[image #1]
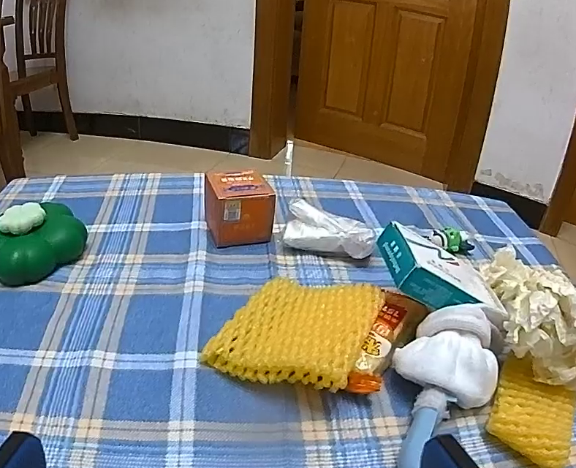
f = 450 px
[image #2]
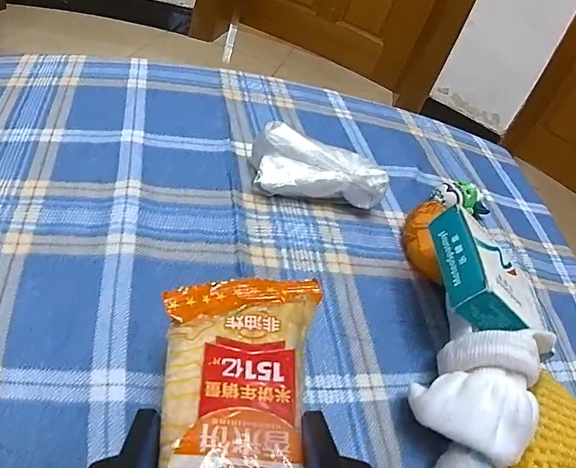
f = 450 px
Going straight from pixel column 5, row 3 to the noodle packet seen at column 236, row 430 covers 2330 mm.
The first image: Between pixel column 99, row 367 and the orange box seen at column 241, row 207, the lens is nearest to pixel column 99, row 367.
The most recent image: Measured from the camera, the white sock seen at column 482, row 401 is 148 mm away.
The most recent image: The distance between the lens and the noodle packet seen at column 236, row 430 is 102 mm.
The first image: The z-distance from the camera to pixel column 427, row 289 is 242 mm.
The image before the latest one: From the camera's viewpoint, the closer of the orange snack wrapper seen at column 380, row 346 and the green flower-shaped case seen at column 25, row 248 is the orange snack wrapper.
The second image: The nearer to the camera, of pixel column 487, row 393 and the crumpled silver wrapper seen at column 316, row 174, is pixel column 487, row 393.
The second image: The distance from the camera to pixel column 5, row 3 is 1629 mm.
